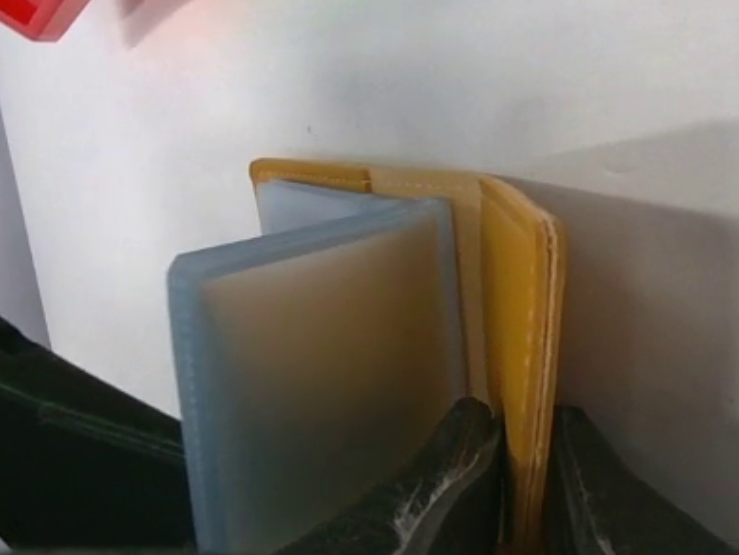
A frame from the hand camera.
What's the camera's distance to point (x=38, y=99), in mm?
505 mm
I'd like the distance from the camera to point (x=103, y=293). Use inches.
18.3 in
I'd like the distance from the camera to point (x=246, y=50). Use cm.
24.5 cm
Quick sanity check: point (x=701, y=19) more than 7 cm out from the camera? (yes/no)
yes
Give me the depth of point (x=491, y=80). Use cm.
15.2 cm
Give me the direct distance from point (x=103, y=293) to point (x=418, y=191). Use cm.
32.9 cm
